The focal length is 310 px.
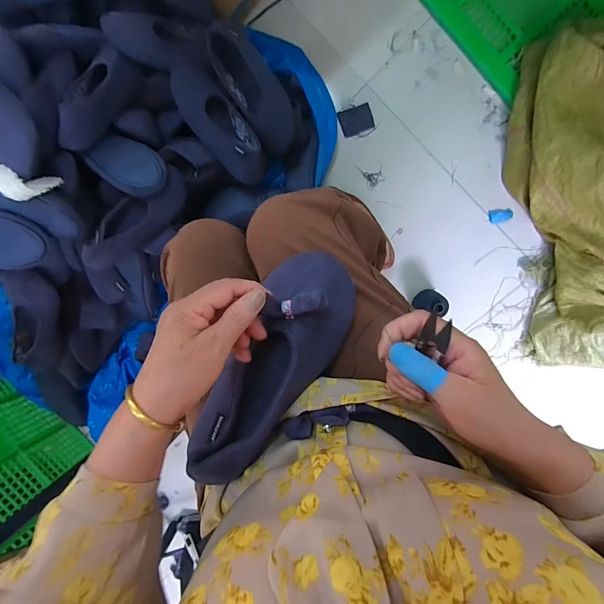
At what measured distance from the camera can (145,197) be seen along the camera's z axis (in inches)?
23.99

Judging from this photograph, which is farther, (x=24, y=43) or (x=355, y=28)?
(x=355, y=28)

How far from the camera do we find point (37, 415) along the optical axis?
2.863ft

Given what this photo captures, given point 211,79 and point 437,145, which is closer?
point 211,79

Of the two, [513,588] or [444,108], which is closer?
[513,588]

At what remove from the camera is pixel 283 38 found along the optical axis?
0.77m

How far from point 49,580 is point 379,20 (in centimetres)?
105.9

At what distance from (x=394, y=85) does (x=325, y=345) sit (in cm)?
74.1

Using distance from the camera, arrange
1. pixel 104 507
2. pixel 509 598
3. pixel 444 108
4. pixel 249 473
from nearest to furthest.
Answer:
pixel 509 598, pixel 104 507, pixel 249 473, pixel 444 108

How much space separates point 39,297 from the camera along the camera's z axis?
69.1 cm

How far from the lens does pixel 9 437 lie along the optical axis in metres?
0.79

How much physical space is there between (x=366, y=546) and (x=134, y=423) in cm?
17.4

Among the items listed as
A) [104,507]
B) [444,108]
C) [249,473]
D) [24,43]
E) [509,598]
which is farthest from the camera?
[444,108]

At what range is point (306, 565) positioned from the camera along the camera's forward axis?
0.18m

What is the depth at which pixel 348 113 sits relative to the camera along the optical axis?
0.76 meters

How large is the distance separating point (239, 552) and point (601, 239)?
0.91m

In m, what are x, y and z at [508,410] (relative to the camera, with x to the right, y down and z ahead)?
(0.147, 0.077, 0.223)

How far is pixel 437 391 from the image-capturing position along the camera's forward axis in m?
0.23

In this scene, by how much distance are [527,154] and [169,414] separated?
0.84 metres

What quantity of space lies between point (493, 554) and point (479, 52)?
94.8 centimetres

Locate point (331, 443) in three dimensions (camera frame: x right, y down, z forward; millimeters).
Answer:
(27, 127, 282)

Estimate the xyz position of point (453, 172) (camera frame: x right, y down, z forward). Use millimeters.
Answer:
(366, -313, 756)

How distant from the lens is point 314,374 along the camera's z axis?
1.053ft
